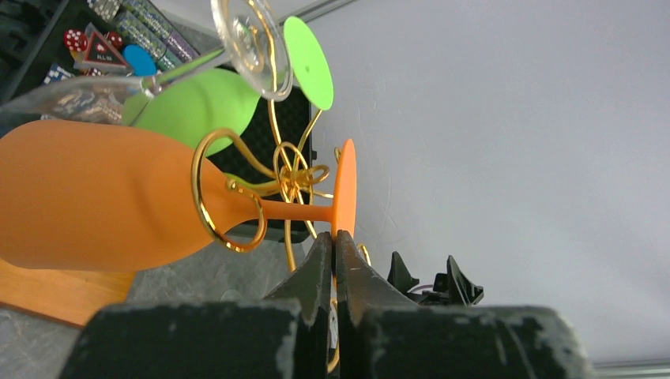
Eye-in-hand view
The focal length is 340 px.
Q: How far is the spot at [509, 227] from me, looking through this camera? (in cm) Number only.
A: 80.5
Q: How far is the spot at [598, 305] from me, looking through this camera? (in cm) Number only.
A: 77.8
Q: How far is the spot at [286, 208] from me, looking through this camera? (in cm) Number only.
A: 15.1
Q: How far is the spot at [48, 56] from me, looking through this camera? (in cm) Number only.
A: 36.8
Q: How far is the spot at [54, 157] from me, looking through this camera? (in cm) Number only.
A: 12.9
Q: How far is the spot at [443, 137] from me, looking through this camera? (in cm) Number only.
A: 81.6
